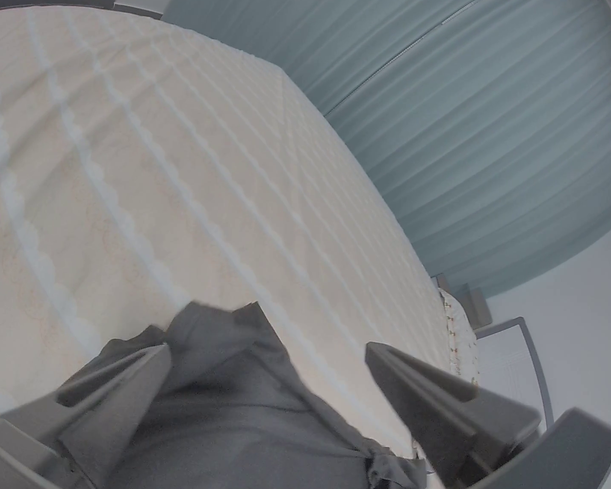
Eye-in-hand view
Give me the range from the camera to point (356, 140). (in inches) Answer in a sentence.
Point (356, 140) is at a depth of 48.9 in.
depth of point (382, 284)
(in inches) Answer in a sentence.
Point (382, 284) has a depth from the camera of 20.8 in.
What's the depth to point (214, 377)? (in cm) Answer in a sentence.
The camera sees point (214, 377) at a depth of 14.9 cm.
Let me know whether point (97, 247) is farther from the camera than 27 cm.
no
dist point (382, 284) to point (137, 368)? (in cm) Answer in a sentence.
As the crow flies, point (382, 284) to point (137, 368) is 53.0 cm.
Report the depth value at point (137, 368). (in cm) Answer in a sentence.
Along the camera's viewing axis, point (137, 368) is 6.0 cm out.
